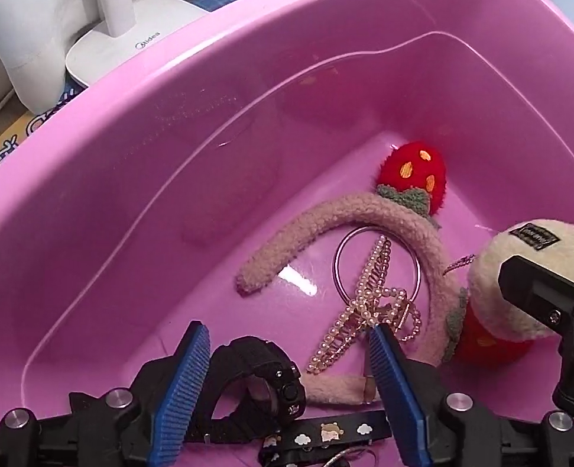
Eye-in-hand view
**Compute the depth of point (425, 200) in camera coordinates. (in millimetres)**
244 mm

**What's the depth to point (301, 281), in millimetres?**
257 mm

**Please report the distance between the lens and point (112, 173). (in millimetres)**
95 mm

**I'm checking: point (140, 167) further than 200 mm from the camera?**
No

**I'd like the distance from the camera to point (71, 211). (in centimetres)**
9 cm

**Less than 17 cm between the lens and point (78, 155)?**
Yes

